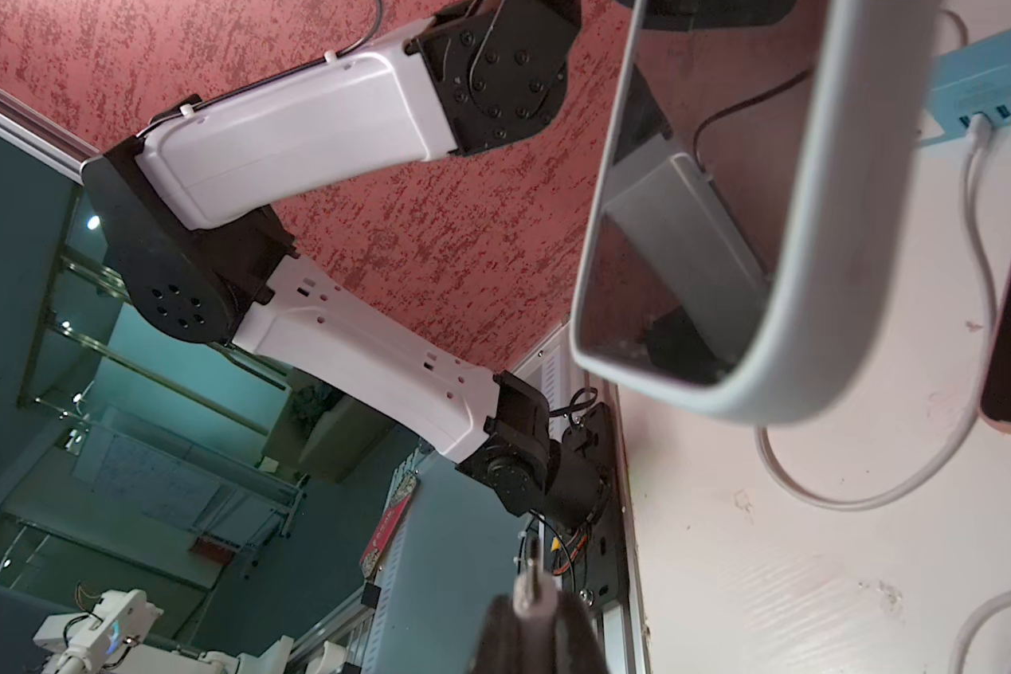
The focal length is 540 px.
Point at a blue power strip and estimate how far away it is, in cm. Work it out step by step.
Position in the image: (997, 79)
Edges: (980, 41), (1000, 126)
Size in the image = √((1000 - 980)² + (126 - 41)²) = 87 px
True size ≈ 5.5 cm
Depth = focal length · true size / size in the image = 540 · 5.5 / 87 = 34.1 cm
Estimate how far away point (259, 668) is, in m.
0.928
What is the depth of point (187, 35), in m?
0.591
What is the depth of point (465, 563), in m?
0.668
